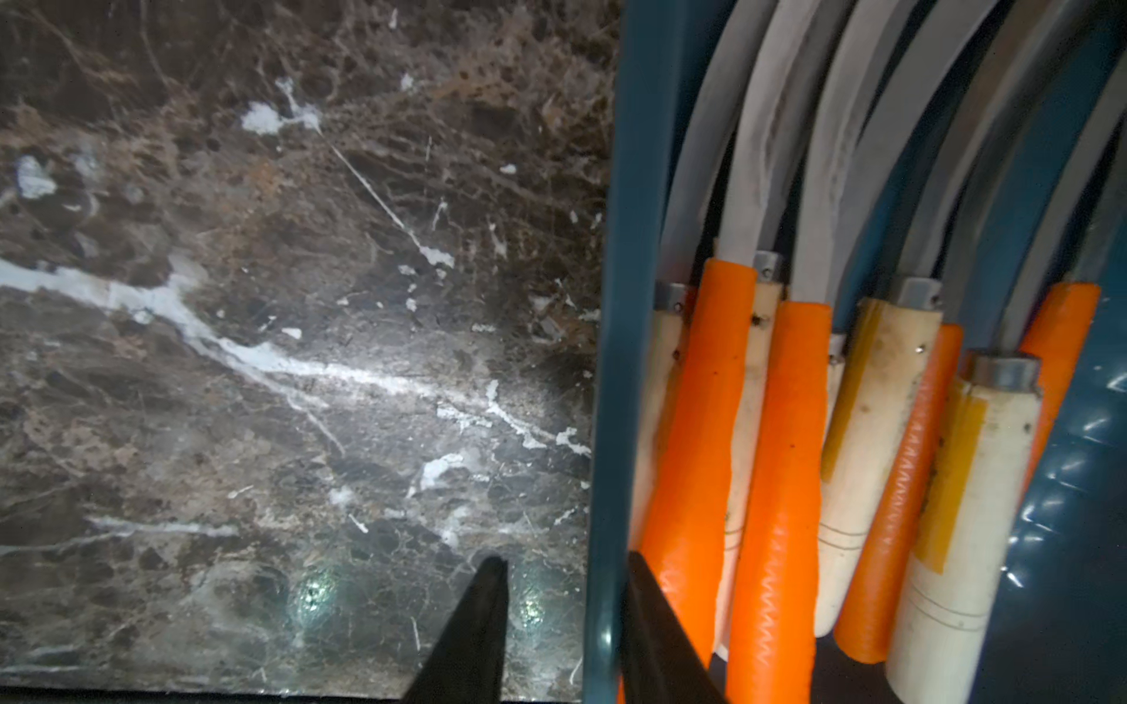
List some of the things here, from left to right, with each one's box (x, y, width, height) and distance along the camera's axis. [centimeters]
1. orange handled sickle: [724, 0, 132, 704]; 12.0 cm
2. orange handled sickle: [834, 324, 128, 340]; 15.4 cm

